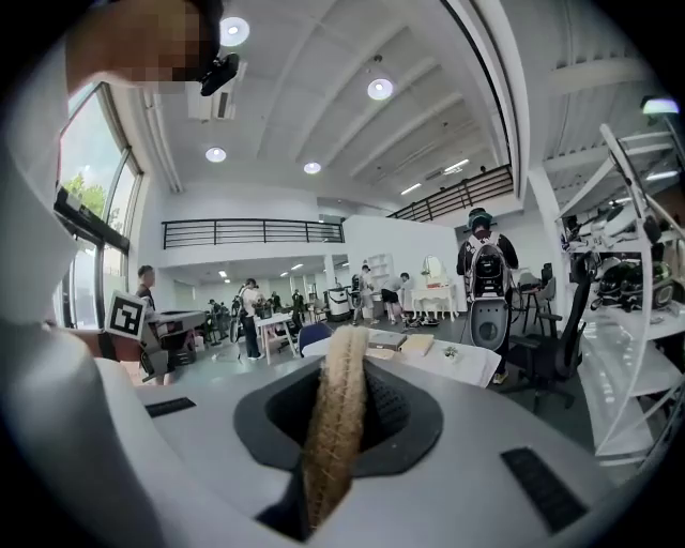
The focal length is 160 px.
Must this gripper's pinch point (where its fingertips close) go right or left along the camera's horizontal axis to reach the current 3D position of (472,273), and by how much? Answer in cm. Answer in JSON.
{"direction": "right", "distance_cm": 109.0}

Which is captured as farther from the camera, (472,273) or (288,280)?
(288,280)

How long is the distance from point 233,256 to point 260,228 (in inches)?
48.67

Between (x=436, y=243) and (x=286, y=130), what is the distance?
5.497 m

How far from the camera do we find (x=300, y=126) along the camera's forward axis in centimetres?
383.4

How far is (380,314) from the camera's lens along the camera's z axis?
485.4cm

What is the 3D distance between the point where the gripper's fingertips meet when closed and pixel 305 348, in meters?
1.299

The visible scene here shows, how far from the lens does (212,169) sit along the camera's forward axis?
12.421 ft

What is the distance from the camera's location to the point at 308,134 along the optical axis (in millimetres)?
4009

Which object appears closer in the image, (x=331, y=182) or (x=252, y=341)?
(x=252, y=341)

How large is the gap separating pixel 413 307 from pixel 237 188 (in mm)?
6348

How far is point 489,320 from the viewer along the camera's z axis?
1093 mm

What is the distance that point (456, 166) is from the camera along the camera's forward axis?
5.664 meters

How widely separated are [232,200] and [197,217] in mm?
1197

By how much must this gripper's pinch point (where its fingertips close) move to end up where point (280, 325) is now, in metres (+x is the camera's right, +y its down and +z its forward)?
(-1.225, 0.933, 2.829)

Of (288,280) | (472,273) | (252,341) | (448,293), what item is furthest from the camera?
(288,280)

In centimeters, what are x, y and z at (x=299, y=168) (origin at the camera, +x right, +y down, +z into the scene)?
(-177.4, -416.5, 552.4)

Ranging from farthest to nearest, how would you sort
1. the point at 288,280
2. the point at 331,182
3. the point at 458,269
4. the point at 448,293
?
1. the point at 288,280
2. the point at 331,182
3. the point at 448,293
4. the point at 458,269

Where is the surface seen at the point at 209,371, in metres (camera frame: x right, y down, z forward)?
(-2.712, 1.944, 2.380)

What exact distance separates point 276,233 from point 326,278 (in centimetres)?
230.5

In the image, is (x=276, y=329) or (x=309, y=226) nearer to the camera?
(x=276, y=329)

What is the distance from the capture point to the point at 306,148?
4.881 m

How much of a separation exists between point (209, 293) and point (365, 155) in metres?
8.893

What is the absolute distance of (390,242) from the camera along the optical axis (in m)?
4.547

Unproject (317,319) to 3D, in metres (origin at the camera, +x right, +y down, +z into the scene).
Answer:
(-0.905, 1.479, 5.223)

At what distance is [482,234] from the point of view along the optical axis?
116.8 centimetres

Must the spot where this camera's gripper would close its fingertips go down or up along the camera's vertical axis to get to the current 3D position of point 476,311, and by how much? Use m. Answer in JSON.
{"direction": "down", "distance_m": 0.273}
